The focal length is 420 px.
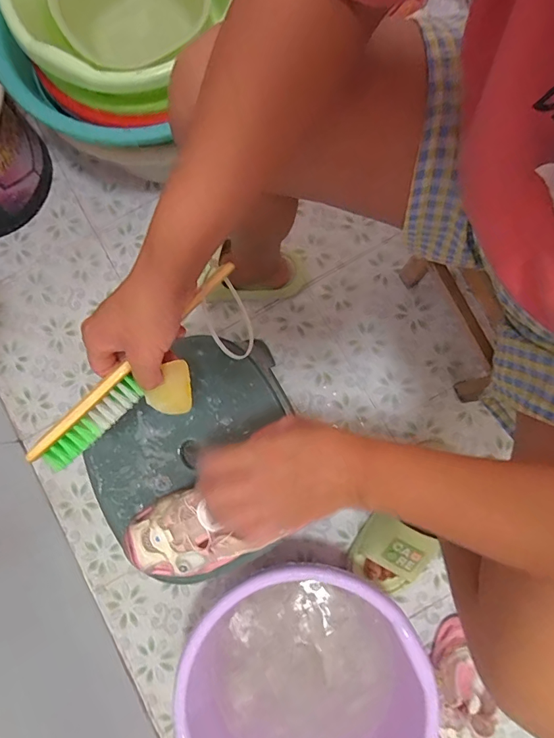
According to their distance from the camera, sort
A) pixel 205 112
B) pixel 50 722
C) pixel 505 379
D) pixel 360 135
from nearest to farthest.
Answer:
pixel 205 112 < pixel 360 135 < pixel 505 379 < pixel 50 722

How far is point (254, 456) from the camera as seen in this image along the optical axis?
0.317 metres

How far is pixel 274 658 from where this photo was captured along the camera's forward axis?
2.182 feet

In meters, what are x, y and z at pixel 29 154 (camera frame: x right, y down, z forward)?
(-0.455, -0.393, 0.777)

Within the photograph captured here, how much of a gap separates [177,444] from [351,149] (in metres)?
0.368

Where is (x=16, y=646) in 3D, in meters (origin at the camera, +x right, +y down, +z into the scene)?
(-0.419, 0.447, 0.681)

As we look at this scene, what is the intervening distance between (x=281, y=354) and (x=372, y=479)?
1.666ft

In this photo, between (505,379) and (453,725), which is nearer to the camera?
(505,379)

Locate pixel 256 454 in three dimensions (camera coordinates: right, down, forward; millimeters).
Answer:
(-15, 64, 317)

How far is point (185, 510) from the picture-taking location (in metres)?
0.440

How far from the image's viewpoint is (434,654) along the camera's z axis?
2.342 ft

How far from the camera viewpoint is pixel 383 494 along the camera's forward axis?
0.990 ft

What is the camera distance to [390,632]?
27.11 inches

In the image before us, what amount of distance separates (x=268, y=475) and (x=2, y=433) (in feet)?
2.281

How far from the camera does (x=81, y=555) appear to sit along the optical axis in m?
0.766

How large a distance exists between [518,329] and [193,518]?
397mm

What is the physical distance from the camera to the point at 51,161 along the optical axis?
34.58 inches

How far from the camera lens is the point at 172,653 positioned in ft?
2.420

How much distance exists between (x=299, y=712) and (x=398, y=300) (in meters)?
0.702

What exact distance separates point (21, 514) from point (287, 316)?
0.586 metres

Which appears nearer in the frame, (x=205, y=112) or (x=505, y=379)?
(x=205, y=112)

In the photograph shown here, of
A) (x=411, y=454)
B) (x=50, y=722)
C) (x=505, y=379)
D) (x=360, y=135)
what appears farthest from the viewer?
(x=50, y=722)

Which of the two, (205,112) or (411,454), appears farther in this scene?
(411,454)
